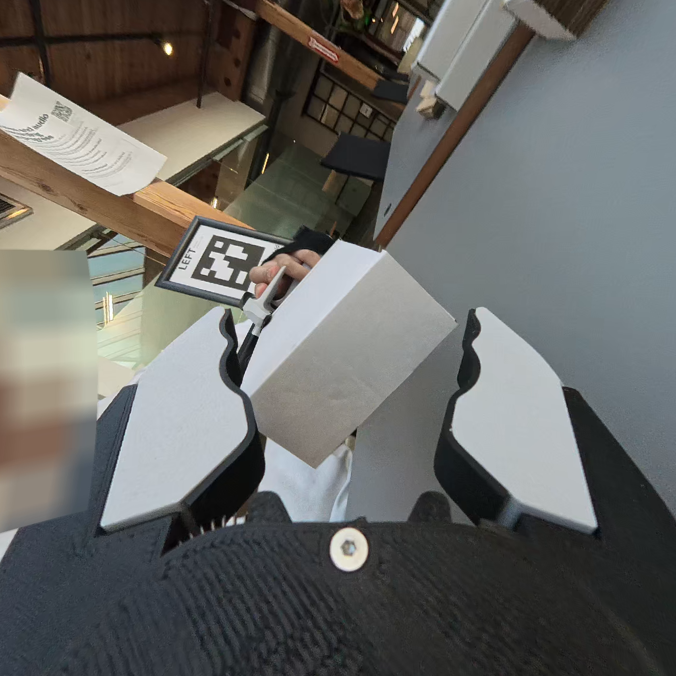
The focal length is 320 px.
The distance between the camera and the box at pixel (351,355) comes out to 5.9 inches.
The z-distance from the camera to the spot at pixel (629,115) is 8.8 inches.
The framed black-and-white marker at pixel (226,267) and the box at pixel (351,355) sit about 31.6 inches from each other.
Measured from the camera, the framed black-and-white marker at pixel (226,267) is 34.2 inches away.
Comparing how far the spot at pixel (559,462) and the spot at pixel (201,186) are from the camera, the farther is the spot at pixel (201,186).
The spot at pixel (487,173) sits 16.2 inches from the camera.
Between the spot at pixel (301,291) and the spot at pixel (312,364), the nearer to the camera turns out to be the spot at pixel (312,364).
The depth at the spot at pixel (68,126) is 40.6 inches.
